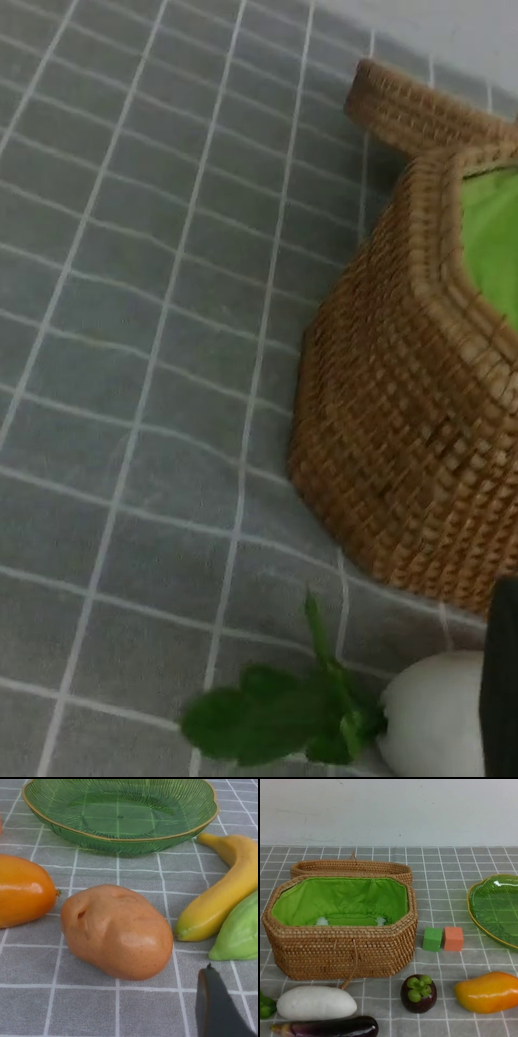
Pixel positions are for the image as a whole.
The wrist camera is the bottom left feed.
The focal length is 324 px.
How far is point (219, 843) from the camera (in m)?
0.384
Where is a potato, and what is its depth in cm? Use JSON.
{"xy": [115, 931], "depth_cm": 21.8}
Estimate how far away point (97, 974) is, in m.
0.257
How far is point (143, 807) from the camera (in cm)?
47.8
